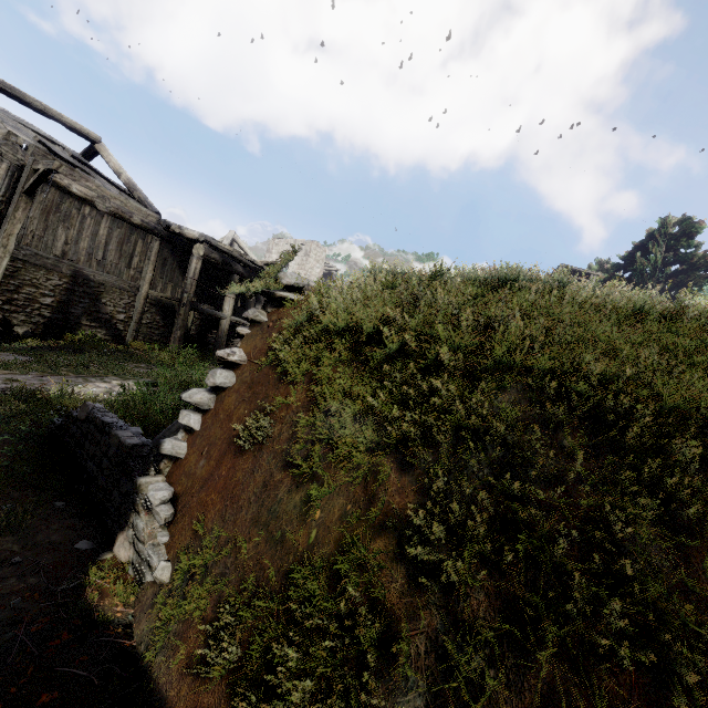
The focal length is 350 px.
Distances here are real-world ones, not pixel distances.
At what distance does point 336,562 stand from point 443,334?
1524mm

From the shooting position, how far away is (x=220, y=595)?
7.58 ft

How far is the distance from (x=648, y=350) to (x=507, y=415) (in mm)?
903

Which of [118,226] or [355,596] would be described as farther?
[118,226]

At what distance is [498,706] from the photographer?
53.9 inches

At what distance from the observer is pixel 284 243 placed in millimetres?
32969

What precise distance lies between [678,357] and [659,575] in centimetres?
119

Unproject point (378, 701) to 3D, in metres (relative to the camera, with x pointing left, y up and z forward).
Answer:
(-0.10, -1.46, 1.49)

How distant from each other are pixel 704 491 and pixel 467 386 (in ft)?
3.73

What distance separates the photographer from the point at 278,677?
1.70 meters

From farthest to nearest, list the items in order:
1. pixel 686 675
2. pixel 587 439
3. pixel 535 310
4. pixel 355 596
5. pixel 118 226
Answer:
1. pixel 118 226
2. pixel 535 310
3. pixel 587 439
4. pixel 355 596
5. pixel 686 675

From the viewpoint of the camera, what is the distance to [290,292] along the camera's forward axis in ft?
13.0

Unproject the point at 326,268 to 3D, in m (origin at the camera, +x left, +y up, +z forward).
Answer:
(2.77, 8.75, 36.12)

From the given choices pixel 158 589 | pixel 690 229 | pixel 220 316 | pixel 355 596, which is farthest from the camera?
pixel 690 229

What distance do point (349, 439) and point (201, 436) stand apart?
199 cm

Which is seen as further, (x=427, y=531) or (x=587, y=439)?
(x=587, y=439)

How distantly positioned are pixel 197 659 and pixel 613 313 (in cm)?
360

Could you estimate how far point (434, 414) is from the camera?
7.48 feet

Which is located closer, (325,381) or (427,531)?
(427,531)

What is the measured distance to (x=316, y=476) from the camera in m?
2.43

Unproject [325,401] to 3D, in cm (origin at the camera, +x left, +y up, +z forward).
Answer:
(22, -36, 271)

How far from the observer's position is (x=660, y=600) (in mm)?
1356

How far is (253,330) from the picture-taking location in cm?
380
